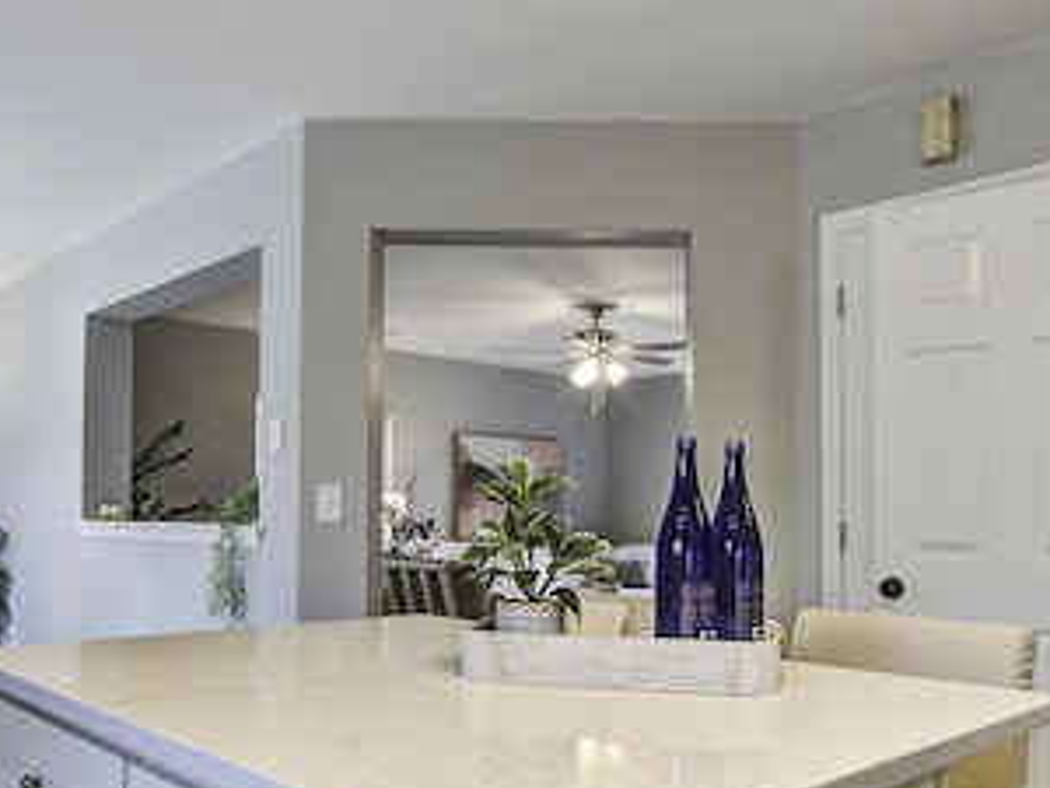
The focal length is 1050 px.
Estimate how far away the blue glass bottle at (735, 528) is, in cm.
144.9
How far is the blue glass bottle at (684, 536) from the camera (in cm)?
147.4
